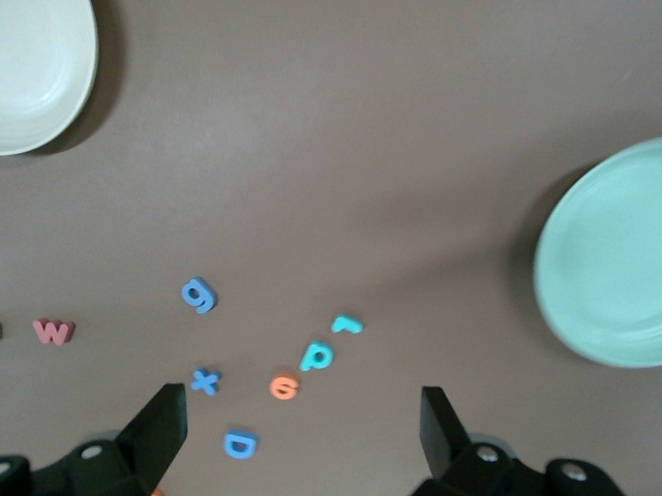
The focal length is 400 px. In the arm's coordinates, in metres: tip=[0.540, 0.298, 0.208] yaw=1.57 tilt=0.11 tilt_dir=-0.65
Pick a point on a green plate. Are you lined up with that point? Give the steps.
Green plate: pixel (598, 253)
Going straight down, the gripper lands at: (335, 266)
Offset right in the image ≈ 0.237 m
Offset up in the image ≈ 0.012 m
Image right, in the arm's axes = (cos(yaw), sin(yaw)) = (cos(1.57), sin(1.57)) = (0.001, 1.000)
Image up, in the arm's axes = (-sin(yaw), cos(yaw)) = (-1.000, 0.001)
Move = offset right · image right + offset up · image up = 0.237 · (0.001, 1.000) + 0.012 · (-1.000, 0.001) = (-0.012, 0.237) m
Goal = tip + move = (0.540, 0.298) + (-0.012, 0.237) = (0.528, 0.535) m
Length of the move = √((-0.012)² + 0.237²) = 0.237 m
Lined up (within 0.02 m)? 0.237 ≥ 0.02, so no
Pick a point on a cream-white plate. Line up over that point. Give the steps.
Cream-white plate: pixel (49, 43)
Going straight down, the gripper lands at: (335, 266)
Offset right in the image ≈ -0.239 m
Offset up in the image ≈ 0.197 m
Image right, in the arm's axes = (cos(yaw), sin(yaw)) = (cos(1.57), sin(1.57)) = (0.001, 1.000)
Image up, in the arm's axes = (-sin(yaw), cos(yaw)) = (-1.000, 0.001)
Move = offset right · image right + offset up · image up = -0.239 · (0.001, 1.000) + 0.197 · (-1.000, 0.001) = (-0.197, -0.239) m
Goal = tip + move = (0.540, 0.298) + (-0.197, -0.239) = (0.343, 0.059) m
Length of the move = √((-0.197)² + (-0.239)²) = 0.310 m
Lined up already (within 0.02 m)? 0.310 ≥ 0.02, so no
